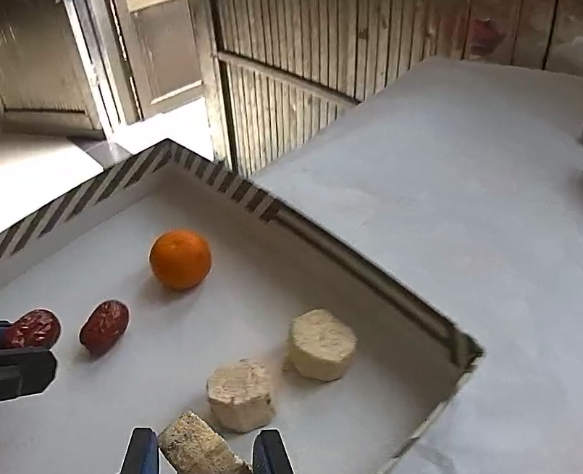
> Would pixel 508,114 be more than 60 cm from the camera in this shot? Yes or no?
No.
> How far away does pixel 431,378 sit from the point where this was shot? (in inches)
Roughly 7.5 in.
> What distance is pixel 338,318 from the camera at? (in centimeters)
Roughly 21.6 cm.
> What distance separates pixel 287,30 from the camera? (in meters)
Roughly 0.857 m.
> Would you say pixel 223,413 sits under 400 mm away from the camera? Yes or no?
Yes.
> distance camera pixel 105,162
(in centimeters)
Roughly 171.1 cm.
